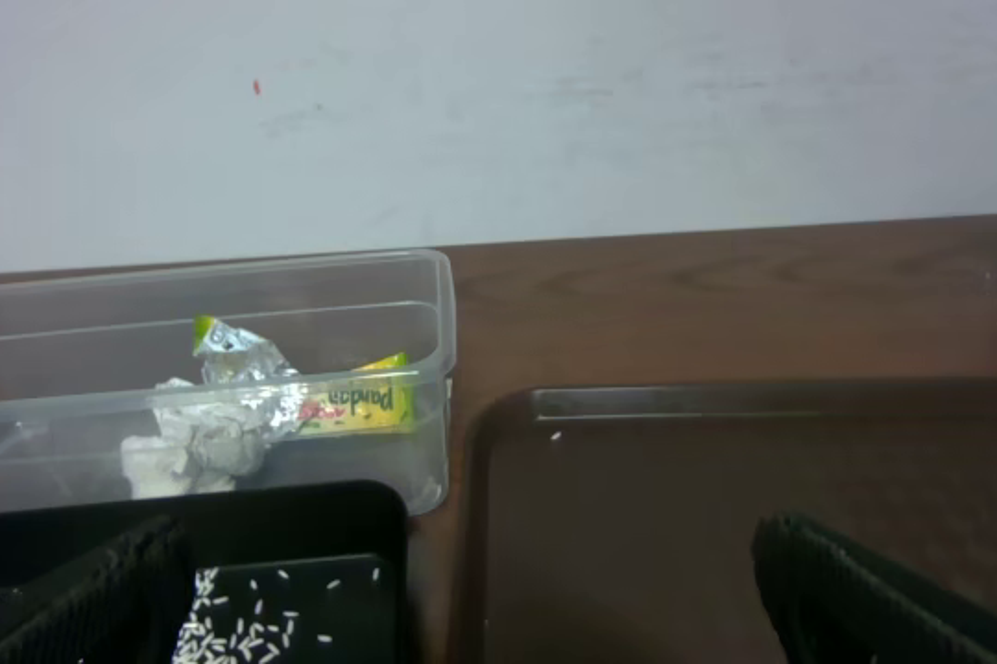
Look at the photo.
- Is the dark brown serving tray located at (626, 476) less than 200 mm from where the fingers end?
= No.
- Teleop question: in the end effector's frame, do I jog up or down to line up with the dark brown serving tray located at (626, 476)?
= Down.
